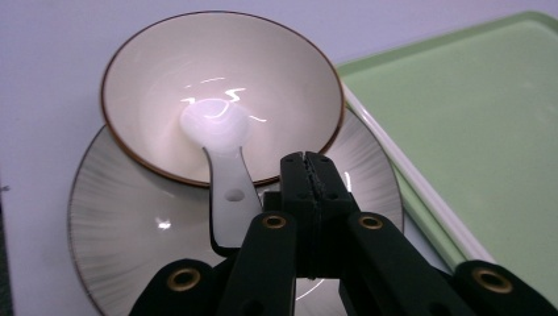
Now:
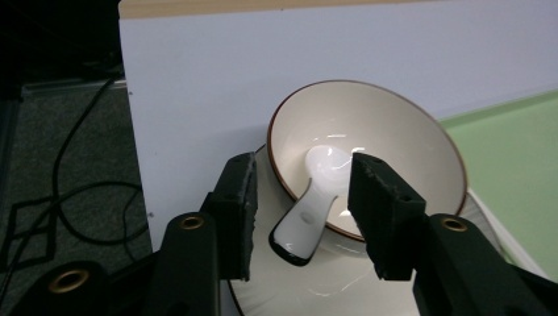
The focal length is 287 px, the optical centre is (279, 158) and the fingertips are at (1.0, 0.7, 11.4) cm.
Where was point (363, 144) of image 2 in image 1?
[242, 83]
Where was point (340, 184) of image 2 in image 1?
[231, 134]
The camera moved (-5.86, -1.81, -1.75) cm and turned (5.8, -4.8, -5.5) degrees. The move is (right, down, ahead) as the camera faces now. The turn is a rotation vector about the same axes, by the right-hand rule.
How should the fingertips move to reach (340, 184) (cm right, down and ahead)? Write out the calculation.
In image 1: (231, 134)
Lens distortion: small
Without the rotation = (231, 134) rotated by (-5.8, 4.8, 5.5) degrees = (257, 160)
Disparity in x = 257 − 340 = -83 px
Pixels from centre = 257 − 279 = -22 px
Depth = (focal length × move right − pixels from centre × move ahead) / disparity = (287 × (-5.86) − (-22) × (-1.75)) / (-83) = (-1681.82 − 38.5) / (-83) = -1720.32 / (-83) = 20.7 cm
Right of the camera = (x − centre x) × depth / focal length = (340 − 279) × 20.7 / 287 = 4.4 cm
Down from the camera = (y − centre y) × depth / focal length = (184 − 158) × 20.7 / 287 = 1.9 cm
Offset = (right, down, depth) − fingertips = (4.4, 1.9, 20.7) − (1.0, 0.7, 11.4) = (3.4, 1.2, 9.3) cm
Between the fingers? no
